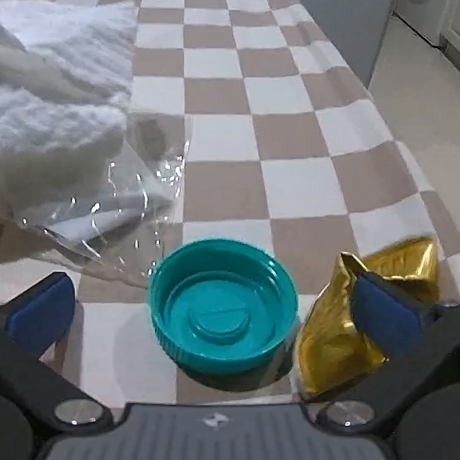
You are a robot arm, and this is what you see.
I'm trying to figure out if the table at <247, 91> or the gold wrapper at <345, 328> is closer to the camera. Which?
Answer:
Closer: the gold wrapper
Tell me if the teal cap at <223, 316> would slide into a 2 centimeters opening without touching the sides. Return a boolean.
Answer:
False
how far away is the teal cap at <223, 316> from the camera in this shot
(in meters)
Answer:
Roughly 0.145 meters from the viewpoint.
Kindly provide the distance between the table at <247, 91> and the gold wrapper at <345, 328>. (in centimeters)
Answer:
I get 18.4 centimeters.
